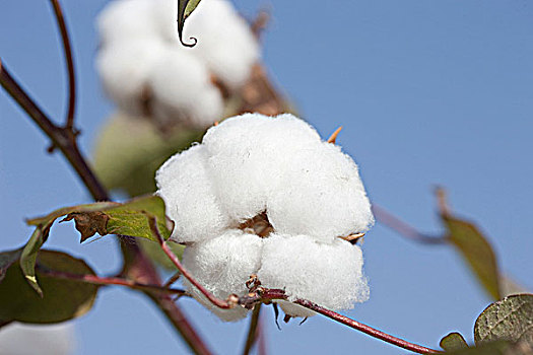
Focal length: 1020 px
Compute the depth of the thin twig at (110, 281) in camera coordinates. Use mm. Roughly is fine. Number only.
367
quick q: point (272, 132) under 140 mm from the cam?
no
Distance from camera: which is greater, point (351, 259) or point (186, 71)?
point (186, 71)
